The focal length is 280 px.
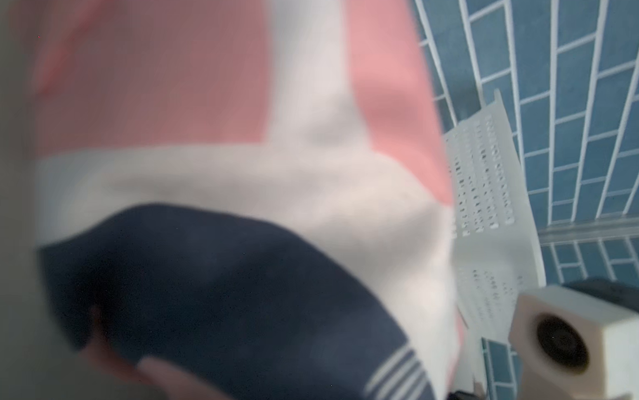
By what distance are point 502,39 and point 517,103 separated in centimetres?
11.1

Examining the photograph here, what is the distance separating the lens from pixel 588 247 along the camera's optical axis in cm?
65.6

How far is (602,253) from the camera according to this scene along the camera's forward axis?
0.64 m

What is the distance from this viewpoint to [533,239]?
266 millimetres

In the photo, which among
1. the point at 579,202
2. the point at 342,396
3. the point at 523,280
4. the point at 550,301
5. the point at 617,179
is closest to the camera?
the point at 342,396

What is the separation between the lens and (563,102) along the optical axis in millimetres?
427

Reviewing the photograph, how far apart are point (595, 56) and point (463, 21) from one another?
0.17 meters

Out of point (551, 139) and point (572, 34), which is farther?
point (551, 139)

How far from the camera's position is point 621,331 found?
0.09 m

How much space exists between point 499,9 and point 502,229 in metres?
0.24

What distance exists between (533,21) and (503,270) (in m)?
0.28

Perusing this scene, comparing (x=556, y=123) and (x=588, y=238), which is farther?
(x=588, y=238)

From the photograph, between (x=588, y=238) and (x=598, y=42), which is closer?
(x=598, y=42)

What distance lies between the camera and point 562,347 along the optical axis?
95 millimetres

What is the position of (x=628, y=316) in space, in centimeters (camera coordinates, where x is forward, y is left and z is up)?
(8.9, -9.4, -3.3)

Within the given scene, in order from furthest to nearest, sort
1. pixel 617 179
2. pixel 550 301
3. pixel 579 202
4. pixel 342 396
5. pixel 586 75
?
1. pixel 579 202
2. pixel 617 179
3. pixel 586 75
4. pixel 550 301
5. pixel 342 396

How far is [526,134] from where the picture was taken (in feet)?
1.58

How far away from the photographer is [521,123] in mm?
464

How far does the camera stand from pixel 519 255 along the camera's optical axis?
271 millimetres

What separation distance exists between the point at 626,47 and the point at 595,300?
427 millimetres

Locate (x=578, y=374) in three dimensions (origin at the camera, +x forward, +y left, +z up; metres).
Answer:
(0.088, -0.080, -0.050)

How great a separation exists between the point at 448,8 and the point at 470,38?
0.05 meters

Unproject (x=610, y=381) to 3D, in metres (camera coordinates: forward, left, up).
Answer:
(0.080, -0.081, -0.047)
